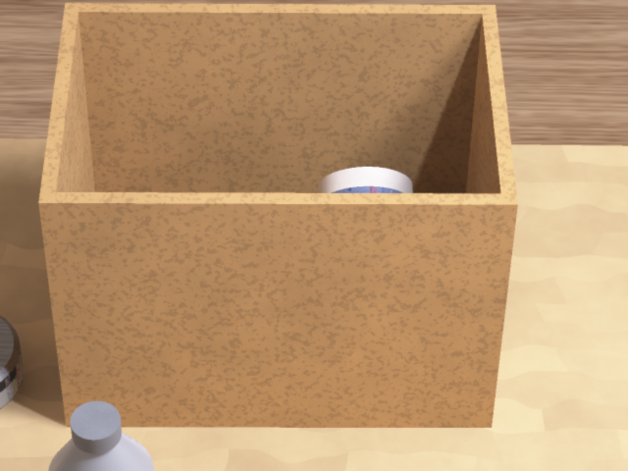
**Question:** Which would the camera see as farther away: the surface at (564, 4) or the surface at (446, 238)?
**Answer:** The surface at (564, 4).

**Question:** Estimate depth: the surface at (122, 446).
**Answer:** Approx. 1.19 metres.

**Question:** Would the surface at (493, 293) be more than 2 metres from the camera in this shot? Return a boolean.
**Answer:** False

**Question:** In this picture, how far from the camera is the surface at (257, 219)?
**Answer:** Approx. 1.24 metres.

**Question:** Quick sanity check: the surface at (468, 122) more than 2 metres out from the camera? Return a boolean.
**Answer:** False

**Question:** How far is the surface at (181, 148) from where the picture was taken?
**Answer:** Approx. 1.46 metres.

**Question:** How far would I have to move to get from the surface at (564, 4) to the surface at (493, 293) in a straight line?
**Answer:** Approx. 1.53 metres.

